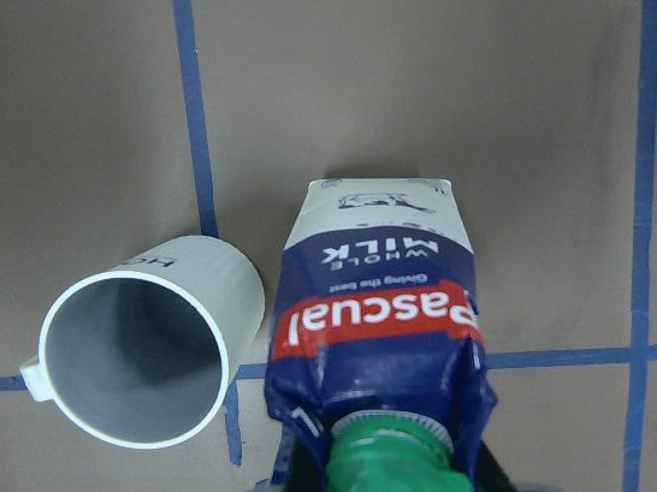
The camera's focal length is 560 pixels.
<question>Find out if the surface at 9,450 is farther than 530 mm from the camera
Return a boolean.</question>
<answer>false</answer>
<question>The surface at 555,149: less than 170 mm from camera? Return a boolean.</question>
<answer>false</answer>
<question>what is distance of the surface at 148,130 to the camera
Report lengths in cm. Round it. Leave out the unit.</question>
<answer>32</answer>
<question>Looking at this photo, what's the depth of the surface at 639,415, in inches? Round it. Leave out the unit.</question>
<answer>13</answer>
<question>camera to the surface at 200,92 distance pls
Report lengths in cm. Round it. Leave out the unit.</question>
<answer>31</answer>
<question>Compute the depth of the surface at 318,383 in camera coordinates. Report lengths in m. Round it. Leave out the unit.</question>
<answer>0.14</answer>
